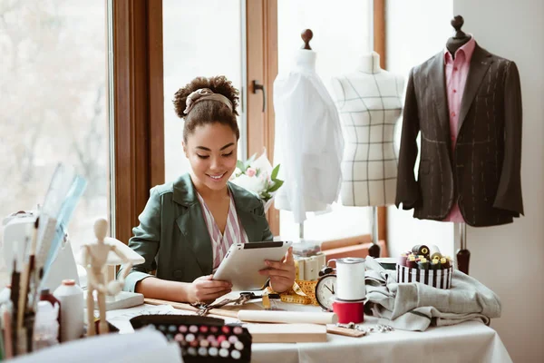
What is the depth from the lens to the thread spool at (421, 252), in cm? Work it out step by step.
Opposite edges: (411, 249), (430, 252)
Actual size across the view ≈ 5.3 cm
Apparent size = √((430 − 411)² + (252 − 249)²) = 19 px
Focal length ≈ 1420 px
Distance from the camera = focal length × actual size ÷ apparent size = 1420 × 5.3 ÷ 19 = 396.1 cm
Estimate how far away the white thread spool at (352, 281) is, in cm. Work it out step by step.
Opposite edges: (350, 257), (350, 300)
Actual size across the view ≈ 11.7 cm
Apparent size = 300 − 257 = 43 px
Distance from the camera = focal length × actual size ÷ apparent size = 1420 × 11.7 ÷ 43 = 386.4 cm
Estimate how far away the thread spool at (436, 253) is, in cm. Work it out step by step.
Opposite edges: (432, 244), (432, 259)
Actual size across the view ≈ 4.3 cm
Apparent size = 259 − 244 = 15 px
Distance from the camera = focal length × actual size ÷ apparent size = 1420 × 4.3 ÷ 15 = 407.1 cm
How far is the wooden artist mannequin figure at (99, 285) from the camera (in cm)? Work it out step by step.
Opposite edges: (100, 218), (107, 333)
Actual size across the view ≈ 29.1 cm
Apparent size = √((107 − 100)² + (333 − 218)²) = 115 px
Distance from the camera = focal length × actual size ÷ apparent size = 1420 × 29.1 ÷ 115 = 359.3 cm
